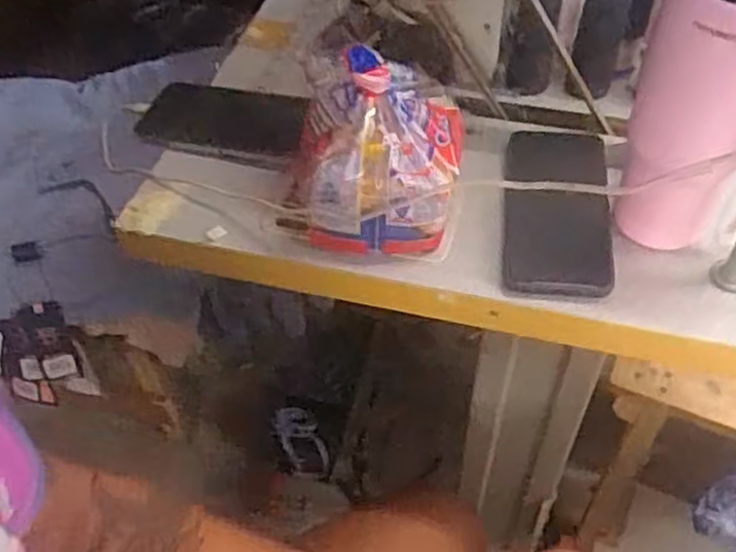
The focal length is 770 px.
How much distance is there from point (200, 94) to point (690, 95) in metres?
0.411

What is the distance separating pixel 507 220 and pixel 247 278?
293 millimetres

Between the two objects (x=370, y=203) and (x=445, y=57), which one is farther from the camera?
(x=445, y=57)

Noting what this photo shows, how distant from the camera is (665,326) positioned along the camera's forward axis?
0.533 meters

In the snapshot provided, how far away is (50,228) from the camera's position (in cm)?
86.2

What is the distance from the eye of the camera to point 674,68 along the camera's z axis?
465 mm

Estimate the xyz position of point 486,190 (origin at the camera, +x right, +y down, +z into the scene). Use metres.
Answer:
(0.116, -0.084, 0.749)

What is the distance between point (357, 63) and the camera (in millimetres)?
514

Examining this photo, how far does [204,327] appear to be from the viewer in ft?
3.708

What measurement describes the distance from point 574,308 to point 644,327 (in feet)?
0.163

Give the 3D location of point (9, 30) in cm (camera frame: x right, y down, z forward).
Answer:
(-49.0, -33.6, 106.4)

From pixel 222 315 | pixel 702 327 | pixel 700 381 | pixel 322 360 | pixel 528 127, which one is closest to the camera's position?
pixel 702 327

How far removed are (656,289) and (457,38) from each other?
0.268 meters

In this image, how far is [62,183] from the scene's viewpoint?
88.8 cm

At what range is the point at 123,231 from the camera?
0.612 m

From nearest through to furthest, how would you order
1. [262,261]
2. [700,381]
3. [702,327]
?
[702,327]
[262,261]
[700,381]

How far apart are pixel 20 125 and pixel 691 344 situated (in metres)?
0.801

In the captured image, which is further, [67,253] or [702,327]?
[67,253]

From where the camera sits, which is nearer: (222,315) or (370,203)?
(370,203)

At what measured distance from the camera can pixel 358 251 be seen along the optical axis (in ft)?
1.886

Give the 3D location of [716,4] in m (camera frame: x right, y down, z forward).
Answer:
(0.194, -0.151, 0.423)

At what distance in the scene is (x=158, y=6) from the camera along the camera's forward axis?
3.323 feet

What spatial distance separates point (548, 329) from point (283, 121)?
0.282m
